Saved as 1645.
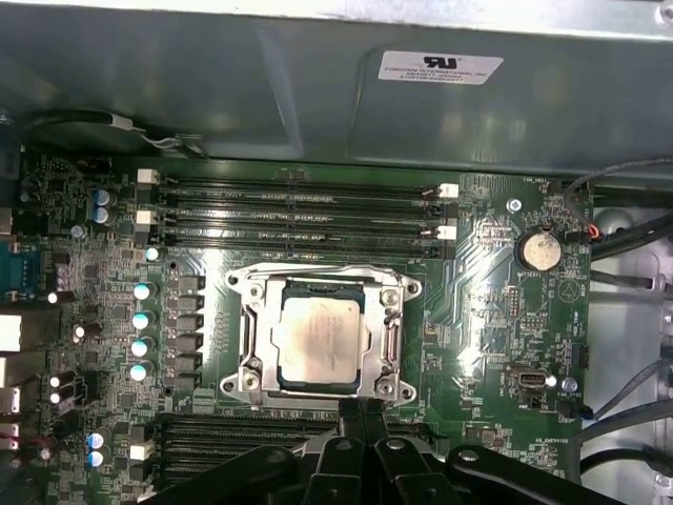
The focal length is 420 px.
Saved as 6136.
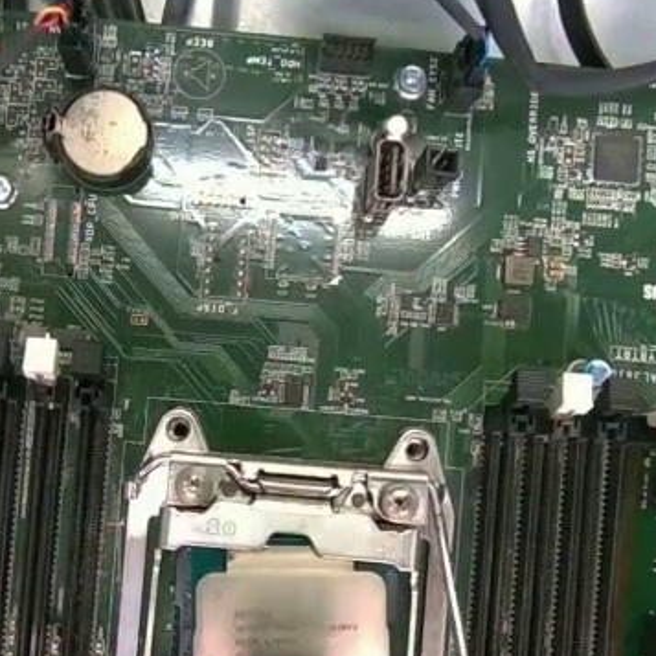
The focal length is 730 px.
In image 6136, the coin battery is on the left.
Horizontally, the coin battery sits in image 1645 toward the right.
